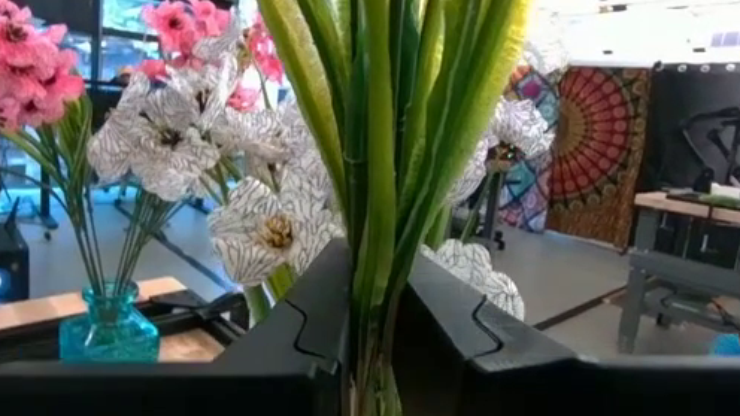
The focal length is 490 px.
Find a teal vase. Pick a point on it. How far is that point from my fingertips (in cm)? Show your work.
Where the fingertips would meet: at (377, 261), depth ≈ 10.9 cm
Teal vase: at (109, 334), depth ≈ 40.4 cm
Forward = object depth - fingertip depth = 40.4 - 10.9 = 29.5 cm
Right of the fingertips ≈ -19.5 cm
Down from the fingertips ≈ 11.2 cm
Straight-line distance = √(forward² + right² + down²) = √(29.5² + (-19.5)² + 11.2²) = 37.1 cm
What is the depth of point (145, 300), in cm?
64.7
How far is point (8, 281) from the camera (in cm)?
181.5
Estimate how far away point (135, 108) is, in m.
0.167
